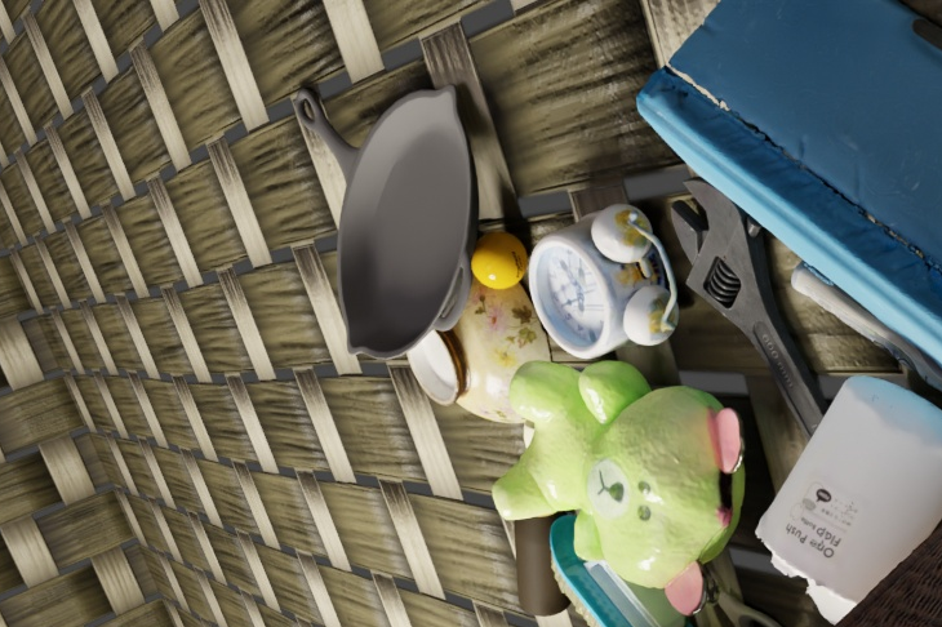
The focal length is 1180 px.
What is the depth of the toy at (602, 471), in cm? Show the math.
Edges: (509, 397), (741, 502)
Physical size: about 16.4 cm
Size in pixels = sqrt((741 - 509)^2 + (502 - 397)^2) = 255 px
Distance = focal length * physical size / size in pixels = 1180 * 16.4 / 255 = 75.9 cm
